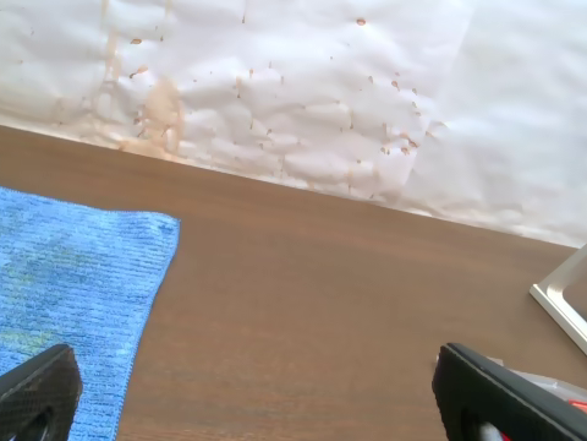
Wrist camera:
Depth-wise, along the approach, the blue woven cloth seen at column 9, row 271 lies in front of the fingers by 0.196m.
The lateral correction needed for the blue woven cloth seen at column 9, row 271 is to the left.
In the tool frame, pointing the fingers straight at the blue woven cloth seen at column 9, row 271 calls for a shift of 0.215m to the left and 0.112m down.
